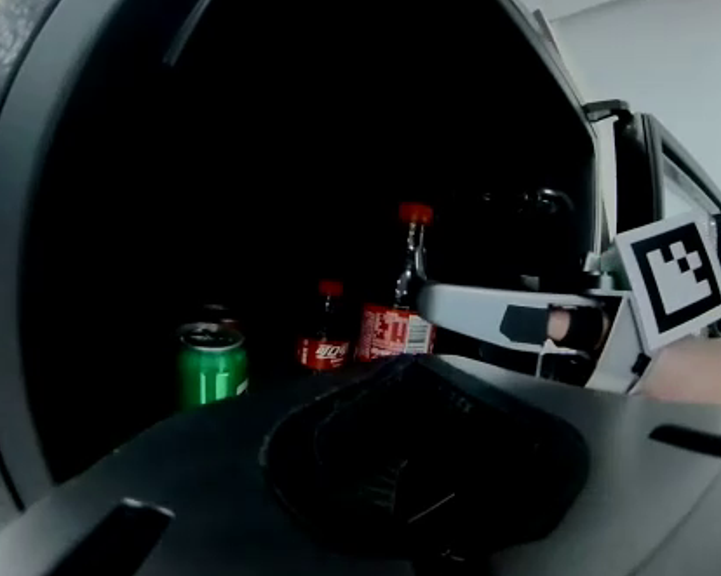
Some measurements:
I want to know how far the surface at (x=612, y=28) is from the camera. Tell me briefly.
0.618 m, roughly.

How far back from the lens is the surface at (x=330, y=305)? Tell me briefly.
Estimated at 0.295 m.

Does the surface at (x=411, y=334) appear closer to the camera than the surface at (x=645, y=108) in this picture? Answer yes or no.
yes

